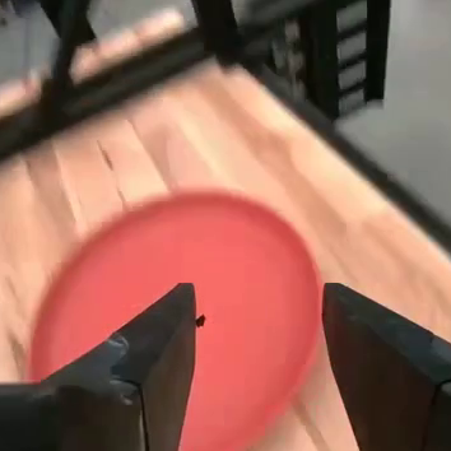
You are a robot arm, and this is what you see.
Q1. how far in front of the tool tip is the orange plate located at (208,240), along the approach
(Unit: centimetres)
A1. Moving straight along its axis, the tool tip reaches the level of the orange plate located at (208,240) after 22.0 centimetres.

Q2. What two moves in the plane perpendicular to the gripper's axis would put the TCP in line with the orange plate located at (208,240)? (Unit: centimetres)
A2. Aligning the claw with the orange plate located at (208,240) in the gripper's own frame takes 2.7 centimetres left and 6.8 centimetres down.

